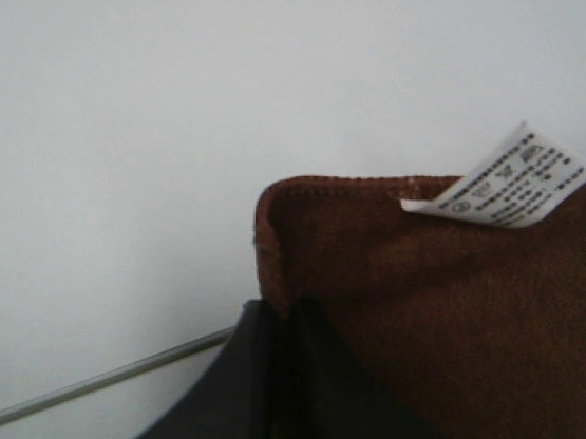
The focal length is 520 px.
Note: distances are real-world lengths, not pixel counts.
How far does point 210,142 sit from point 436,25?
0.13 m

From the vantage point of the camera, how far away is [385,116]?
0.745ft

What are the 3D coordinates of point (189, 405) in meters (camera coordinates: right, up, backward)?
(-0.015, -0.027, -0.076)

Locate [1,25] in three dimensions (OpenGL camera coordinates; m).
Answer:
(-0.145, 0.097, -0.256)

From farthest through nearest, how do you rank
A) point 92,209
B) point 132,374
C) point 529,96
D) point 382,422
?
point 529,96 > point 92,209 > point 132,374 > point 382,422

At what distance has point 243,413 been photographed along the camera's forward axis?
0.07m

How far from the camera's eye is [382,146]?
218 mm

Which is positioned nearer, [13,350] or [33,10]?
[13,350]

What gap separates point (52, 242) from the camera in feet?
0.62

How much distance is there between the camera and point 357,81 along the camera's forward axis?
0.24 m

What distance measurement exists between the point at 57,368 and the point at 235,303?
5.9 cm

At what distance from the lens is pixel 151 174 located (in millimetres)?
207

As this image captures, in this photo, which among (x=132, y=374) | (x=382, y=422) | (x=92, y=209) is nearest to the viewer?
(x=382, y=422)

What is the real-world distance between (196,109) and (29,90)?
0.253 feet

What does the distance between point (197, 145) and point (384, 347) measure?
0.11 metres

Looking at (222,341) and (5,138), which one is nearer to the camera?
(222,341)

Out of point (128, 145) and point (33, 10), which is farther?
point (33, 10)

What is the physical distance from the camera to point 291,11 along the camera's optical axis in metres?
0.27

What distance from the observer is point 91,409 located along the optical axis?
0.16 metres

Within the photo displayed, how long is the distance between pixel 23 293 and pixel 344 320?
110mm

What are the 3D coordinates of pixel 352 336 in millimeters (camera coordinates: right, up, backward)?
(20, -39, -175)

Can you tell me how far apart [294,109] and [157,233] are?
82mm

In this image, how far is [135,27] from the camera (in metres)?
0.26
